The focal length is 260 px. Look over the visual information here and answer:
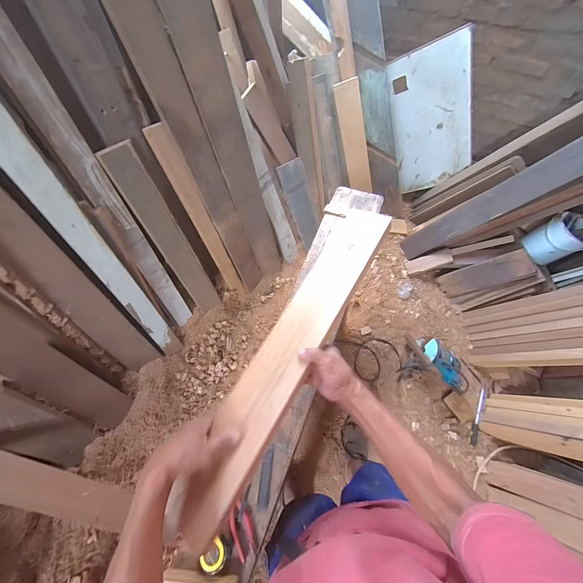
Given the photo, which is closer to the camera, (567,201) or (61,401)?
(61,401)

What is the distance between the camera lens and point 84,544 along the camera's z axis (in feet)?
2.741

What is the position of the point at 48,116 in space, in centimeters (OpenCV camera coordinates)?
(-56.9, -40.9, 61.7)

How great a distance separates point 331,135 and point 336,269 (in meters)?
0.881

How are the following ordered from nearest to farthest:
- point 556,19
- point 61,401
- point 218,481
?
point 218,481 < point 61,401 < point 556,19

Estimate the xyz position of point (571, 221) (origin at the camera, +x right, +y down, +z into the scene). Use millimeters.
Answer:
(1212, -304, 1139)

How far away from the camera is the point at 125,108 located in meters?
0.711

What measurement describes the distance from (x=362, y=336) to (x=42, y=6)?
1.460 m

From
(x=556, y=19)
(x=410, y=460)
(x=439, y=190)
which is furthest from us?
(x=439, y=190)

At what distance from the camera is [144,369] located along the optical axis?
1.022 m

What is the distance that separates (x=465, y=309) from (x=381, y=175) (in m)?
0.823

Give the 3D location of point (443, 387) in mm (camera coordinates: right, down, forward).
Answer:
(727, 457, 1258)

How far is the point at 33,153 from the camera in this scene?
591 millimetres

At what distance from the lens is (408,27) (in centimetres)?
106.0

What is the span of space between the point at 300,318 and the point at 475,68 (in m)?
1.354

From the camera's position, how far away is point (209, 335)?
1.195 meters

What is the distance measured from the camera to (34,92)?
587 mm

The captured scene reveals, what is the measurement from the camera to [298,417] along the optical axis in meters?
0.710

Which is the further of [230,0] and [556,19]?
[230,0]

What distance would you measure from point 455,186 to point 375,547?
157.1cm

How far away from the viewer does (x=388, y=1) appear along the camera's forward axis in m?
1.014

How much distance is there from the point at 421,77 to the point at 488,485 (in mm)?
1765

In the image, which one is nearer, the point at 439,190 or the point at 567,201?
the point at 567,201
